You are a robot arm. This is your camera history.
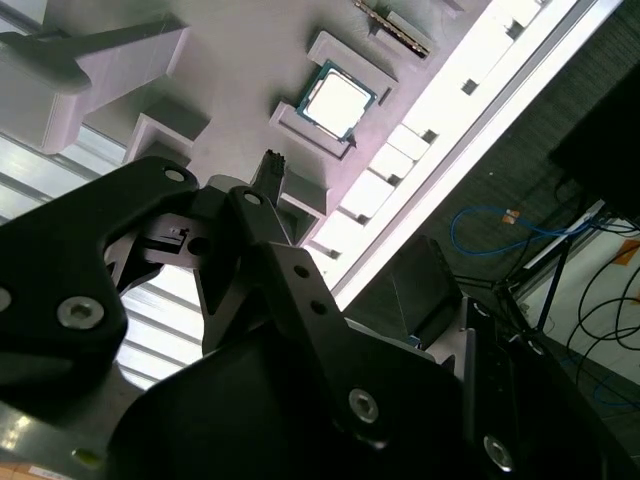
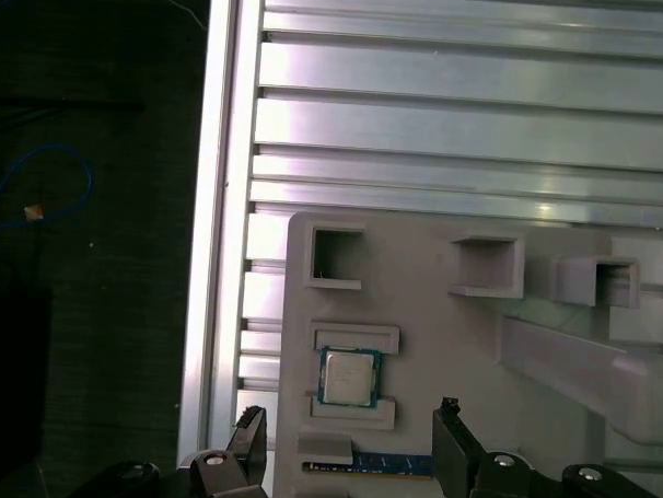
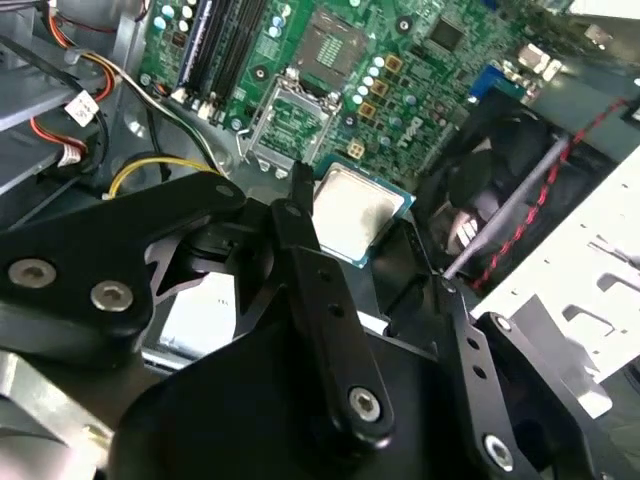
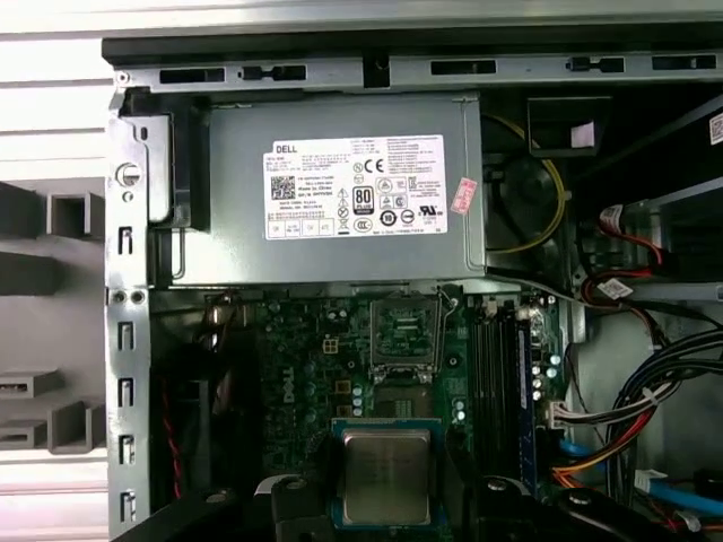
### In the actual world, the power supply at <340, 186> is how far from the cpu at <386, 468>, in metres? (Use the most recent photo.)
0.112

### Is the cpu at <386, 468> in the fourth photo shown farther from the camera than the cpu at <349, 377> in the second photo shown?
No.

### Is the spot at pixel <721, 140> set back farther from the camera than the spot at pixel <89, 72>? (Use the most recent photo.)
No.

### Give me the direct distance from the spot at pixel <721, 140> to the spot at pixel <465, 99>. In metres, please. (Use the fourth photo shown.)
0.120

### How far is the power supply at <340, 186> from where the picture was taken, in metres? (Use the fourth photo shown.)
0.191

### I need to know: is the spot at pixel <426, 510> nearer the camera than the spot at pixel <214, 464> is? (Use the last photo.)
Yes.

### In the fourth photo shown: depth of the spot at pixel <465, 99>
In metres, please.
0.192

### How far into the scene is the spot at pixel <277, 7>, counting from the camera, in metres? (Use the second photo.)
0.303

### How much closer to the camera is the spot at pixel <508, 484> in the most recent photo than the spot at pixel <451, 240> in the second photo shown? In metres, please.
0.175

